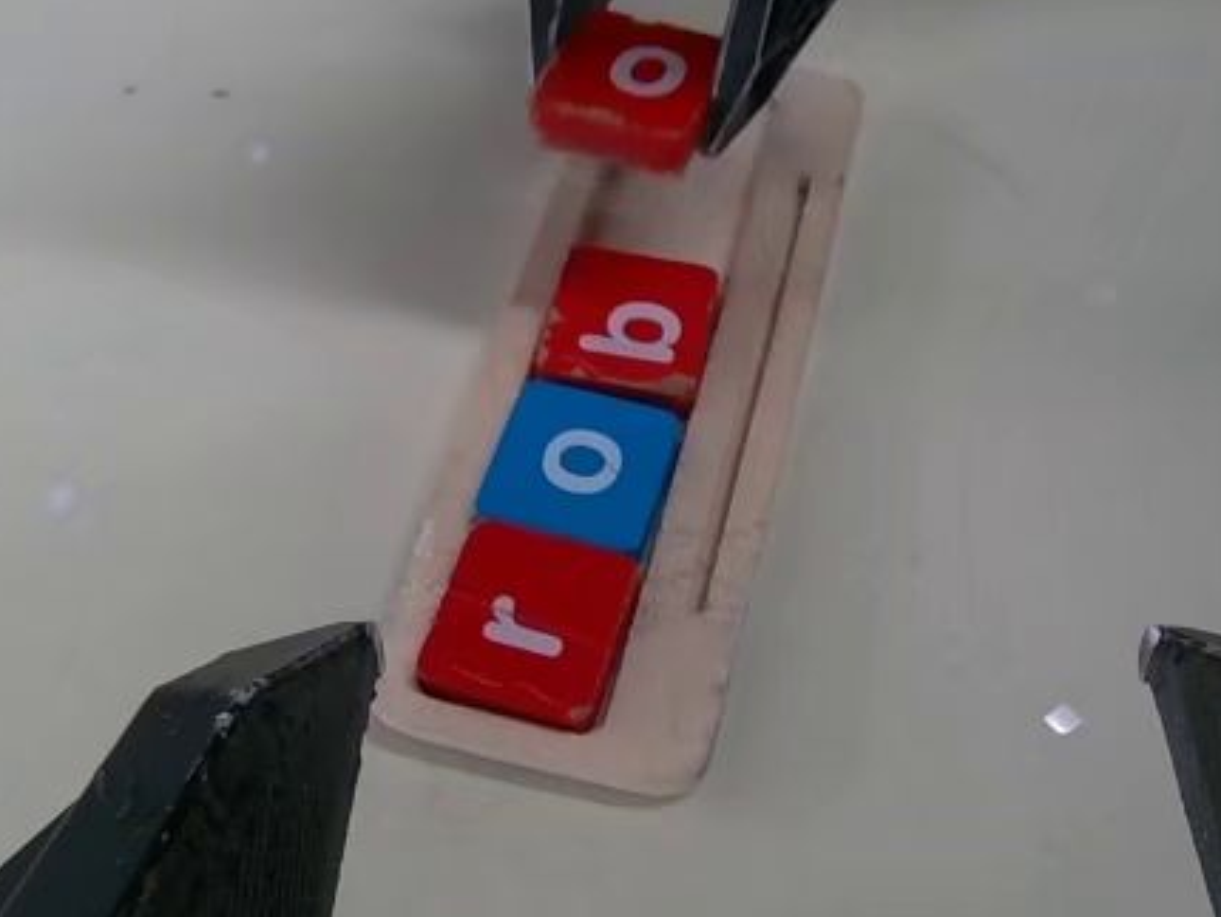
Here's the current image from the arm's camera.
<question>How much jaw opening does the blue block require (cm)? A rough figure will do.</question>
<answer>About 3 cm.</answer>
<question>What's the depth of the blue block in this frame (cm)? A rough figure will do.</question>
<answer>About 20 cm.</answer>
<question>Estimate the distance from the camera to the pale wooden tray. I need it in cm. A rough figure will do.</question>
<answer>About 23 cm.</answer>
